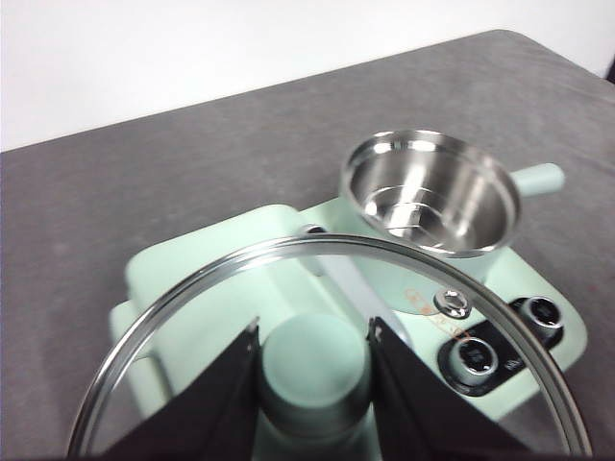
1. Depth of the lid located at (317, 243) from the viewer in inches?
Looks like 7.3 inches.
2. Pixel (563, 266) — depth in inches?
Around 20.5 inches.
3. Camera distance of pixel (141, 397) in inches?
Approximately 12.2 inches.
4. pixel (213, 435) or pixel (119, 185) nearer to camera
It's pixel (213, 435).
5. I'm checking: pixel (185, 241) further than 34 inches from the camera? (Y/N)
N
